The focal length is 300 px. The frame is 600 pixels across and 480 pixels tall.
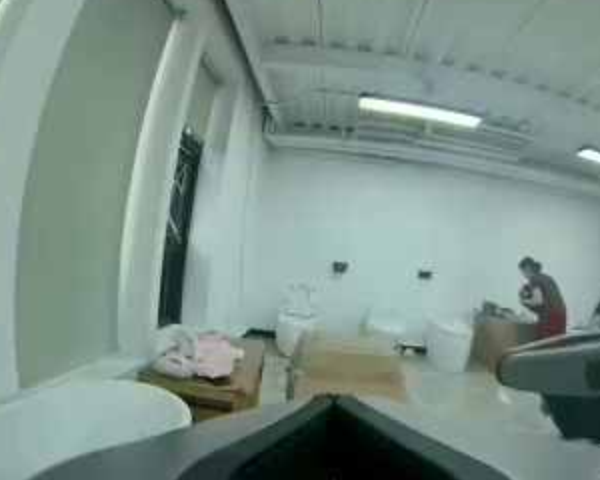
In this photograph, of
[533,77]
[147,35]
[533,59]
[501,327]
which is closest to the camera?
[147,35]

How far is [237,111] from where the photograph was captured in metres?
2.84

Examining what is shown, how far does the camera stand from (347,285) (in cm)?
399.4

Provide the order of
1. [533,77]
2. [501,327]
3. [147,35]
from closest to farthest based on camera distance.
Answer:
[147,35], [533,77], [501,327]

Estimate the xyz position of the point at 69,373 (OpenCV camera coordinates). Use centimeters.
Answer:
(-115.4, 64.1, 124.2)

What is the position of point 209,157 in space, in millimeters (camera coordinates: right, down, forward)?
(-850, -772, 2741)

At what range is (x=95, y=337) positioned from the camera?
1.46 meters

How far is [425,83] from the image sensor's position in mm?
2549

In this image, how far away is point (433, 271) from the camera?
152.26 inches

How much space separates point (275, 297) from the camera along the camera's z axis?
403.7cm

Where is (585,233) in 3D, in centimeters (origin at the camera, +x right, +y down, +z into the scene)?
(448.2, -15.1, 361.3)

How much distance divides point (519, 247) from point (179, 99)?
4501mm

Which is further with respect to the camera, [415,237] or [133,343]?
[415,237]

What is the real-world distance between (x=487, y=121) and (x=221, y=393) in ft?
12.12

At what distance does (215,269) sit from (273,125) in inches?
89.05

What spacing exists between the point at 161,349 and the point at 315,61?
8.780 feet

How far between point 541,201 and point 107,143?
5.19 m

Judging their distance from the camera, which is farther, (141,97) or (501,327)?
(501,327)

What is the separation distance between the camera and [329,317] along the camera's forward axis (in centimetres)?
398.7

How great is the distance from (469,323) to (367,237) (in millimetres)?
1899

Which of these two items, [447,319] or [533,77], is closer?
[533,77]

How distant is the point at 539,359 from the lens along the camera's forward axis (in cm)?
14.8

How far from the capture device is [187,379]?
125.3 centimetres
